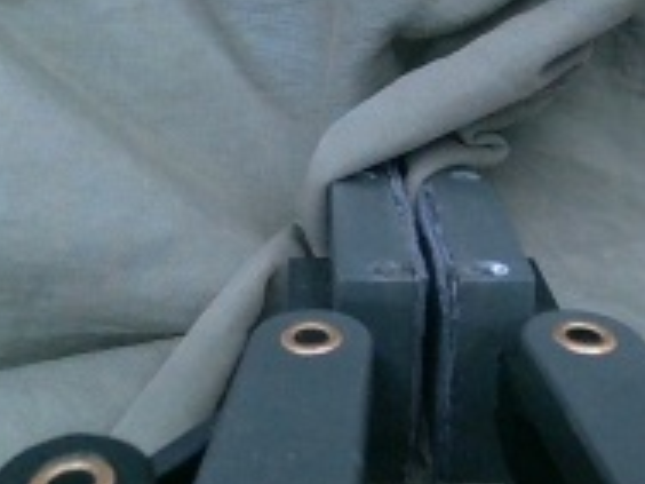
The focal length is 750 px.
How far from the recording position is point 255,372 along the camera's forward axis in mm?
69

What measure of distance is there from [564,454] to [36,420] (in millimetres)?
75

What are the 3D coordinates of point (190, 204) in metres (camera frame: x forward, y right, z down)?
(0.122, -0.021, -0.006)

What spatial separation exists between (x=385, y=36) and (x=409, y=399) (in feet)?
0.191

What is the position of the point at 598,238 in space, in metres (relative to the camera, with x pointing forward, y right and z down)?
(0.140, 0.052, -0.001)

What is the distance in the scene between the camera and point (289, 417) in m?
0.063

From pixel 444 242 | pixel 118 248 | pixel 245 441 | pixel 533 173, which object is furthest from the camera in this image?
pixel 533 173

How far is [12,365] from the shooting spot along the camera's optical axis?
4.61 inches

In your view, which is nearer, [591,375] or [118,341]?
[591,375]

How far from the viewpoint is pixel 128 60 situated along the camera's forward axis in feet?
0.431

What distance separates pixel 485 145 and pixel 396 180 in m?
0.019

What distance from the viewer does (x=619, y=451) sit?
2.33 inches

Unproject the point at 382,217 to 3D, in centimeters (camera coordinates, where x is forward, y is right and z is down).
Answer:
(9.3, 0.8, -0.3)

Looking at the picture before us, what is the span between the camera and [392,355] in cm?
8.4

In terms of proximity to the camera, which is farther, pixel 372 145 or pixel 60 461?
pixel 372 145

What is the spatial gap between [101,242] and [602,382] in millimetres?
75

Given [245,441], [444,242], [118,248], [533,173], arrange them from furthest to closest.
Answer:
[533,173]
[118,248]
[444,242]
[245,441]

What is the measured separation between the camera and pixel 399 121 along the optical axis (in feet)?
0.339

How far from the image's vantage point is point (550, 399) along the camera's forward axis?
0.219 feet

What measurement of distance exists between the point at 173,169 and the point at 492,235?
0.197 feet

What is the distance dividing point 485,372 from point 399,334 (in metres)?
0.010

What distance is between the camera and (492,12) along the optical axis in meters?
0.112
